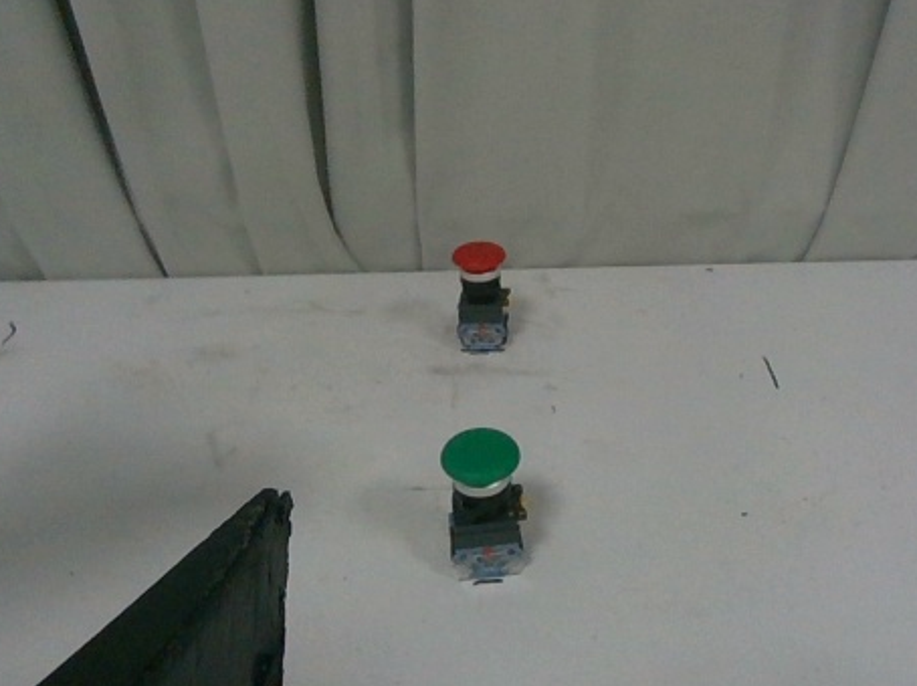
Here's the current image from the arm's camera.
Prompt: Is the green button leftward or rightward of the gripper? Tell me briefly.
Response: With respect to the fingers, the green button is located on the left.

